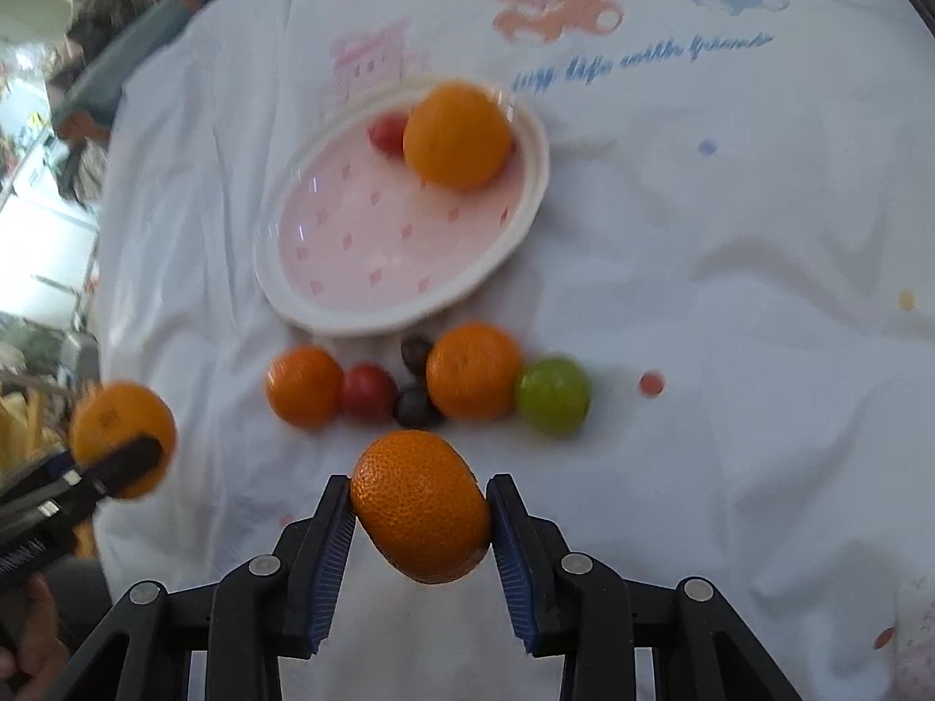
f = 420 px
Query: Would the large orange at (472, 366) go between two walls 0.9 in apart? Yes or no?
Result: no
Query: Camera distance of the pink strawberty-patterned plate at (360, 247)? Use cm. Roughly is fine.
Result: 26 cm.
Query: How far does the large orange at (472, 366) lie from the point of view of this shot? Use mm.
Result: About 171 mm from the camera.
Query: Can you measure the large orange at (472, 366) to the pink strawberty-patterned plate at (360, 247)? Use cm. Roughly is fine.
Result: Best guess: 13 cm.
